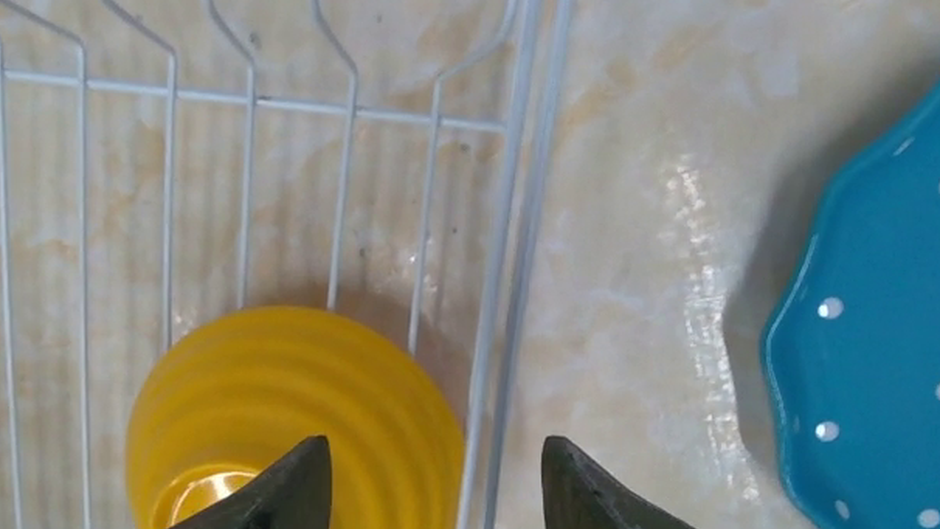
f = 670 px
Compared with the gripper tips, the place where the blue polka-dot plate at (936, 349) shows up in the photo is higher.
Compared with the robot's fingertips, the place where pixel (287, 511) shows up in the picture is lower.
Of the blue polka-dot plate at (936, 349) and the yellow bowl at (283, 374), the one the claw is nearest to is the yellow bowl.
